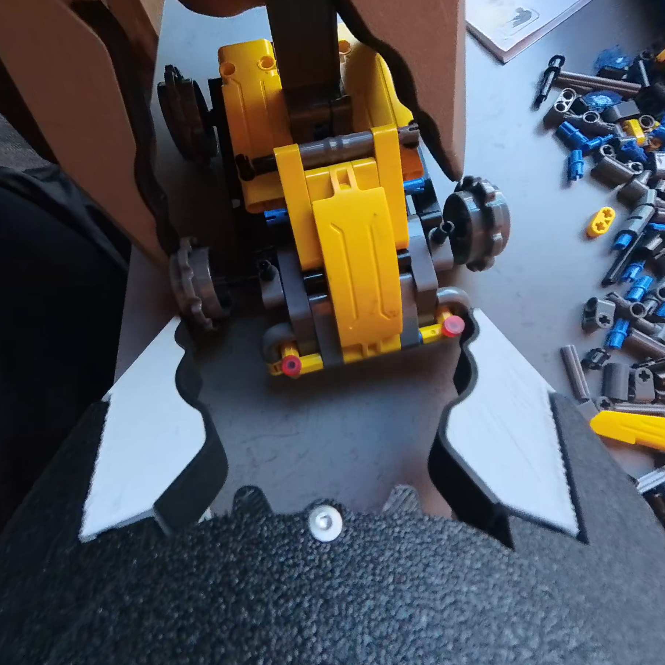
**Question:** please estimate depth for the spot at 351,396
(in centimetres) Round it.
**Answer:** Its depth is about 14 centimetres.

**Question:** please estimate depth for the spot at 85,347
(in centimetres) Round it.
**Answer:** Its depth is about 19 centimetres.

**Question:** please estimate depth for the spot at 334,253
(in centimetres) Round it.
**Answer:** Its depth is about 10 centimetres.

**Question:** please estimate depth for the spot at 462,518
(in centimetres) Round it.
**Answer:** Its depth is about 7 centimetres.

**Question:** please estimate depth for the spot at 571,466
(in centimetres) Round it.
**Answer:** Its depth is about 7 centimetres.

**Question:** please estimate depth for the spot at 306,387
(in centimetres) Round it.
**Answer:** Its depth is about 14 centimetres.

